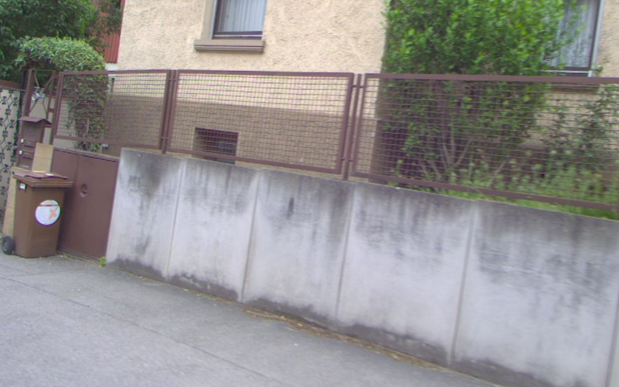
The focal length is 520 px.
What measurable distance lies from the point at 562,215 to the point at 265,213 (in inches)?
96.4

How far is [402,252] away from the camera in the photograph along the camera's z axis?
3998 millimetres

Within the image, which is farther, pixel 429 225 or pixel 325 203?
pixel 325 203

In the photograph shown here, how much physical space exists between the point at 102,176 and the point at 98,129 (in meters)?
1.48

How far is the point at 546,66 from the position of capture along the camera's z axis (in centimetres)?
485

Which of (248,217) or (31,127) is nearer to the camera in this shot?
(248,217)

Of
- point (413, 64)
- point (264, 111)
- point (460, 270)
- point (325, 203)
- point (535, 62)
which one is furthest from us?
point (264, 111)

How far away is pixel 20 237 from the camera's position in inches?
238

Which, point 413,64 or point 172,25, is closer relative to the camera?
point 413,64

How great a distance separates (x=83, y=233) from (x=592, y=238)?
5.31 meters

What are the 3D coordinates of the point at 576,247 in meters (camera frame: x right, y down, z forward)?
(1.74, 0.34, 3.31)

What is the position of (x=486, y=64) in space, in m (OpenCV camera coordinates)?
(1.65, -1.16, 4.74)

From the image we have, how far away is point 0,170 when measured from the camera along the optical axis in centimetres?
826

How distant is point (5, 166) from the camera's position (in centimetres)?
824

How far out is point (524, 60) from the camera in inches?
173

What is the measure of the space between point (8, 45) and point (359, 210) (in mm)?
9161

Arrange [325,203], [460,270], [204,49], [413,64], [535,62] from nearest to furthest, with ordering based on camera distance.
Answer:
[460,270] → [325,203] → [535,62] → [413,64] → [204,49]

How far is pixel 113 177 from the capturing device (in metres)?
5.95

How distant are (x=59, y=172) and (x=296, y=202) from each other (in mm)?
3541

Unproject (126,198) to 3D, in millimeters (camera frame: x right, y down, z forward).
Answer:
(-1962, 47, 5794)

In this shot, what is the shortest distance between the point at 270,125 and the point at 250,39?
4.17 feet

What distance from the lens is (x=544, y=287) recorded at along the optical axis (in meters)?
3.42

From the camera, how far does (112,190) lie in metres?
5.94
